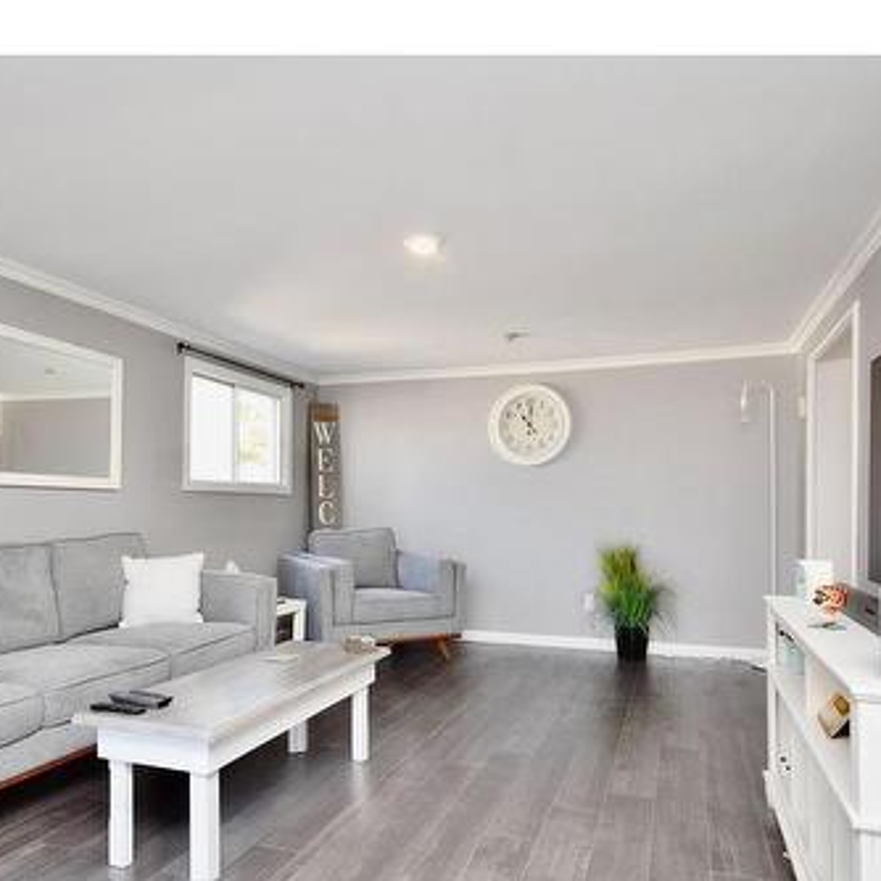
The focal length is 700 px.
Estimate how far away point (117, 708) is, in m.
2.11
